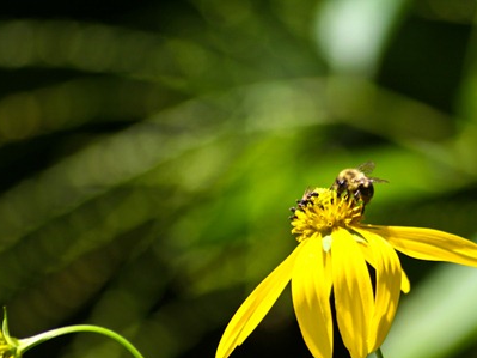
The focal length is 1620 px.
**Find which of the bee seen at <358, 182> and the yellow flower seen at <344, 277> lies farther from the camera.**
bee

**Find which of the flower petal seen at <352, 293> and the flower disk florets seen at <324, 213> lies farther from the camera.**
flower disk florets

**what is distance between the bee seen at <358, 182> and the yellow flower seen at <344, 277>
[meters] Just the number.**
0.071

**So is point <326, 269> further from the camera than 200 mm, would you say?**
yes

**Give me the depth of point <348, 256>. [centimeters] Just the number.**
33.7

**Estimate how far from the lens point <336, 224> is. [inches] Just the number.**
14.7

